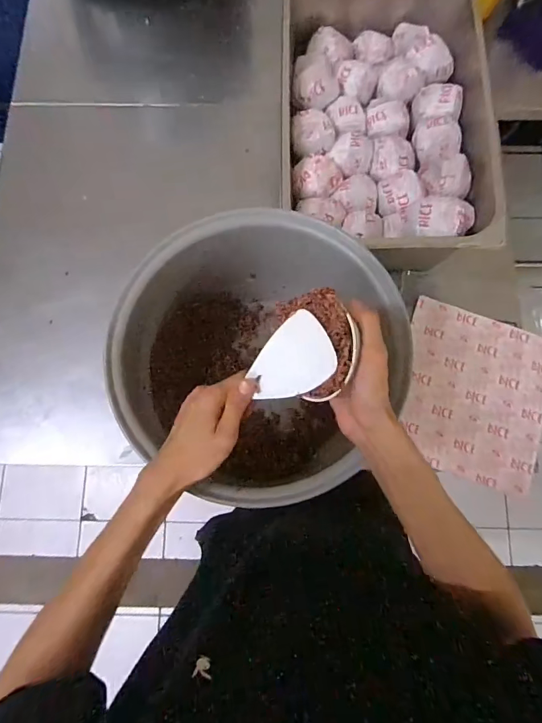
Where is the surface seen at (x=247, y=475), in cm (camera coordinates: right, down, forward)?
(-3.7, 18.2, 65.9)

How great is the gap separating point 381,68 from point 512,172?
1383 millimetres

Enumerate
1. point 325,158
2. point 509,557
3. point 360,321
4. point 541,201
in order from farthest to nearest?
1. point 541,201
2. point 509,557
3. point 325,158
4. point 360,321

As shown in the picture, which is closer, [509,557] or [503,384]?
[503,384]

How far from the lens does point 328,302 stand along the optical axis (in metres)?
0.37

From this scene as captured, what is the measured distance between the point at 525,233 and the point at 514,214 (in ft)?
0.32

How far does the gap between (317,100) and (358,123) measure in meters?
0.08

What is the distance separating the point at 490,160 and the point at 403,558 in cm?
58.7

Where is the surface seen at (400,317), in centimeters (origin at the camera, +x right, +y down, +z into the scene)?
(15.2, -5.1, 48.6)

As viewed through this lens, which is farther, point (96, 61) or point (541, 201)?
point (541, 201)

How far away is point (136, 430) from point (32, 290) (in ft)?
1.34

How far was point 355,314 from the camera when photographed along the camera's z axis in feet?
1.25

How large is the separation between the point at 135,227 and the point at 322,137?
415 mm

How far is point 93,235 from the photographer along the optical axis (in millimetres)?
788

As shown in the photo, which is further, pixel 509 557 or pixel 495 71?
pixel 509 557

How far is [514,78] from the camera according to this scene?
93.3 cm

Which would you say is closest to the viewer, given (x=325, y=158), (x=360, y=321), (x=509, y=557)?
(x=360, y=321)

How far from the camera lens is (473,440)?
0.68 m

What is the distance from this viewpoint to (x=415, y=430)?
2.200 feet

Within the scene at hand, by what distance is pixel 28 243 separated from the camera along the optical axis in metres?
0.71

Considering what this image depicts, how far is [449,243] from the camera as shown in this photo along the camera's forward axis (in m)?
0.60

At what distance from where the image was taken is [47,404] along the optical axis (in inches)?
28.31

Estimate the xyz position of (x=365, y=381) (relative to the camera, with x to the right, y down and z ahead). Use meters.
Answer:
(0.086, 0.018, 0.373)
